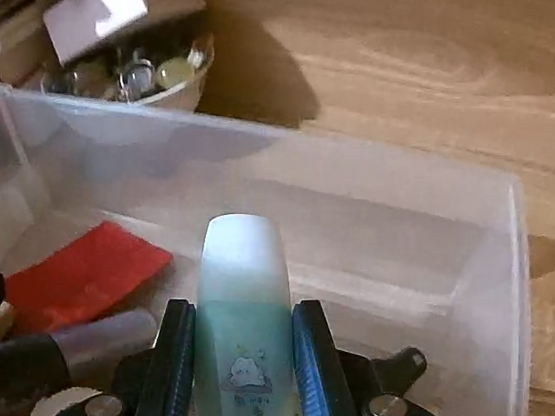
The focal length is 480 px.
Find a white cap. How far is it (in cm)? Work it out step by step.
Pixel: (243, 252)
Edges: (202, 257), (285, 261)
Span in the image = √((285 - 202)² + (261 - 257)²) = 83 px
Real span ≈ 2.2 cm
Distance from the camera = focal length × real span / span in the image = 480 × 2.2 / 83 = 12.7 cm
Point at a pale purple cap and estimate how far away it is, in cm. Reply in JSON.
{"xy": [112, 342], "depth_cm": 17.5}
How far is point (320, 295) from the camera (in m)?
0.218
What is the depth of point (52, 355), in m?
0.158
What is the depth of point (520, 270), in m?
0.131
